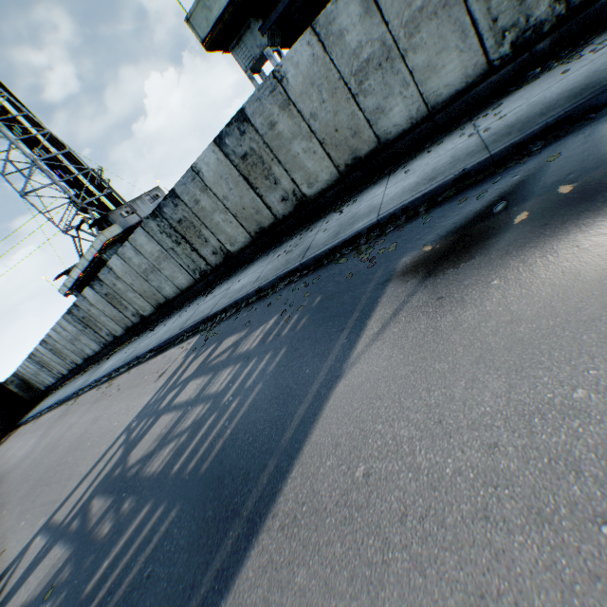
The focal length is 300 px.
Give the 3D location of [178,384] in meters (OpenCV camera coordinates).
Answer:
(-2.65, 1.72, 6.45)

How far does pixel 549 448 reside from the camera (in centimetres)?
161

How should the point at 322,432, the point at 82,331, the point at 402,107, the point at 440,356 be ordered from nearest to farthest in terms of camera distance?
the point at 440,356
the point at 322,432
the point at 402,107
the point at 82,331

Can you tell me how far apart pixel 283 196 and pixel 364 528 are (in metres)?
8.49

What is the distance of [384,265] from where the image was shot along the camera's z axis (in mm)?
4410

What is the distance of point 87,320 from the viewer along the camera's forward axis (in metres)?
17.3

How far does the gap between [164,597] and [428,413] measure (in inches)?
104

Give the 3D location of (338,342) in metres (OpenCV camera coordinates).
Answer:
(0.42, 0.48, 3.68)

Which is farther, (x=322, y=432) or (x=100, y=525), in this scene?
(x=100, y=525)

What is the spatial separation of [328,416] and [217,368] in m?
3.37

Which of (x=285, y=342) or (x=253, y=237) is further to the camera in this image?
(x=253, y=237)

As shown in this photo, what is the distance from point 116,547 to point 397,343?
394 centimetres

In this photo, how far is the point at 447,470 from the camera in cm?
185

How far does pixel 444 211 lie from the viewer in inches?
175

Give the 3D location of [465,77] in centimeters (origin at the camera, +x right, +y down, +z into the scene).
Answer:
(329, -460, 618)

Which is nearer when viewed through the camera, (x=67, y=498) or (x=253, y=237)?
(x=67, y=498)

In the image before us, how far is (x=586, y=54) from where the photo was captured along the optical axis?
16.0ft

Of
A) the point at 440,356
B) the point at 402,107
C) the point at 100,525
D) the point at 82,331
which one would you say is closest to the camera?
the point at 440,356

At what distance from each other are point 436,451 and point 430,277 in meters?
2.03

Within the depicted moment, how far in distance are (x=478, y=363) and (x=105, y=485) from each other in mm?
5894

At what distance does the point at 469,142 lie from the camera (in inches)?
210

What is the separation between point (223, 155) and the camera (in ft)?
28.7

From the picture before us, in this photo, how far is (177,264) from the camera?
39.9 feet
